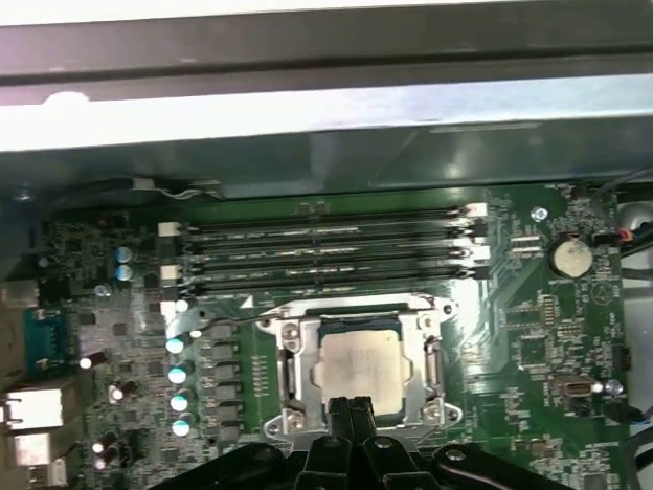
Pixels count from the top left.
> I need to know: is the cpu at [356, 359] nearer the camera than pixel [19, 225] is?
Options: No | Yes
No
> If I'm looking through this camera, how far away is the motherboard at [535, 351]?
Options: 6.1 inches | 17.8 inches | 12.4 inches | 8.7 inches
8.7 inches
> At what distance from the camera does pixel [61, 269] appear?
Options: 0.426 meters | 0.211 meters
0.211 meters
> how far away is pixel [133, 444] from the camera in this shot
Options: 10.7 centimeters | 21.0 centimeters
21.0 centimeters
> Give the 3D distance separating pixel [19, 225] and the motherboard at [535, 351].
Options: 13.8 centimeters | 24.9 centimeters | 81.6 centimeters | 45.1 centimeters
24.9 centimeters
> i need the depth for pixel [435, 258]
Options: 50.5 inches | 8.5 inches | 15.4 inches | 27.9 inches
8.5 inches
